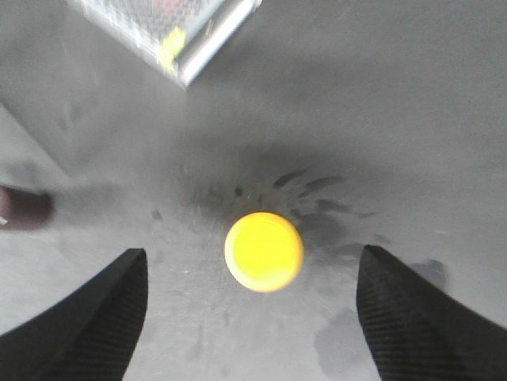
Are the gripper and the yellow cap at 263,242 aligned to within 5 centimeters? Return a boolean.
True

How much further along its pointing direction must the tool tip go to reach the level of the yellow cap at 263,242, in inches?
3 inches.

